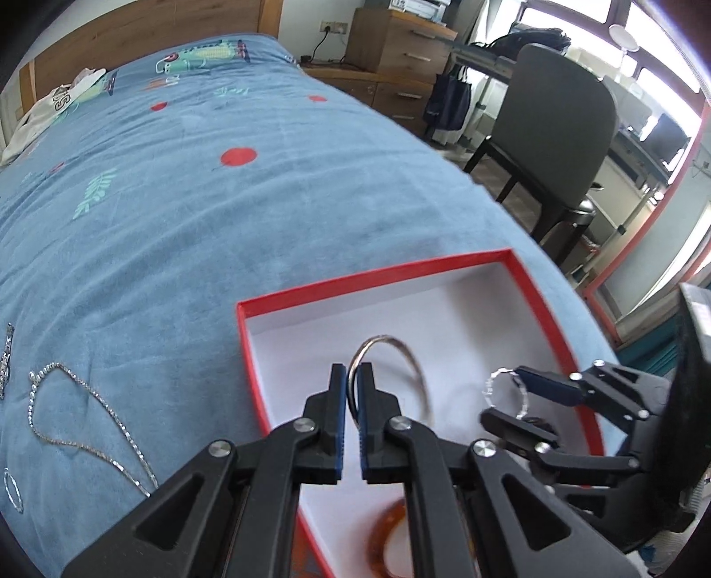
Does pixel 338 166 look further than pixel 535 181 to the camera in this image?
No

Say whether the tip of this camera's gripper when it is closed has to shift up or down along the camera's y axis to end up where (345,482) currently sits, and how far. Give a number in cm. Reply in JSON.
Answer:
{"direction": "down", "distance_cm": 6.6}

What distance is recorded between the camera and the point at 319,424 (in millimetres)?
81

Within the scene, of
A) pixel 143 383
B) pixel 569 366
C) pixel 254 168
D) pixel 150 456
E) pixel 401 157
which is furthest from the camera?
pixel 401 157

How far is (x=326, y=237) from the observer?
0.214 meters

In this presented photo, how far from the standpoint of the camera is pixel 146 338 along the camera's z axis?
141 millimetres

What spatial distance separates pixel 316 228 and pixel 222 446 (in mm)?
182

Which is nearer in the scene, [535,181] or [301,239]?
[301,239]

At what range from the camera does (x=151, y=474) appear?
0.098 meters

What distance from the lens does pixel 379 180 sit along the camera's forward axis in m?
0.271

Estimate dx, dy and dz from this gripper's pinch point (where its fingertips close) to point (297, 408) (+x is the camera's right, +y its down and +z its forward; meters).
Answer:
(-0.031, 0.027, 0.014)

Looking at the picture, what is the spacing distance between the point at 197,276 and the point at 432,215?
0.217 meters

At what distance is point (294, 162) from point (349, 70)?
1.288 metres

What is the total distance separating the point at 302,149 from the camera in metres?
0.293

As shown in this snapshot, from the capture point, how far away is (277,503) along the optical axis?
0.048 m

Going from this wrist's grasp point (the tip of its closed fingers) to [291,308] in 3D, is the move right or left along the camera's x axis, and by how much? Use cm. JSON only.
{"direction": "left", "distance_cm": 3.4}

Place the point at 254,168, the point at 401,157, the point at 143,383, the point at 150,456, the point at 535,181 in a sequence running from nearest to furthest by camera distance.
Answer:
the point at 150,456
the point at 143,383
the point at 254,168
the point at 401,157
the point at 535,181

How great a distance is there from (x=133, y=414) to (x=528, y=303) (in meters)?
0.286

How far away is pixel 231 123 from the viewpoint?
0.326 meters

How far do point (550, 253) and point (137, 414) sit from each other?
4.773 feet

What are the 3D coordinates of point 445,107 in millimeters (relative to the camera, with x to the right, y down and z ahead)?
(501, -1024, 1134)

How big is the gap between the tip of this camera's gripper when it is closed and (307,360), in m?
0.040

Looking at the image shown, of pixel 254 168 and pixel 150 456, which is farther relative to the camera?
pixel 254 168

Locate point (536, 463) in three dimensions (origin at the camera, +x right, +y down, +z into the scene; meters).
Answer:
(0.095, 0.084, 0.097)

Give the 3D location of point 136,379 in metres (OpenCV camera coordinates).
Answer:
(-0.133, 0.049, 0.125)

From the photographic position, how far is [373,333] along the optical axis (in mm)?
175

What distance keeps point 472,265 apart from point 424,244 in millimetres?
53
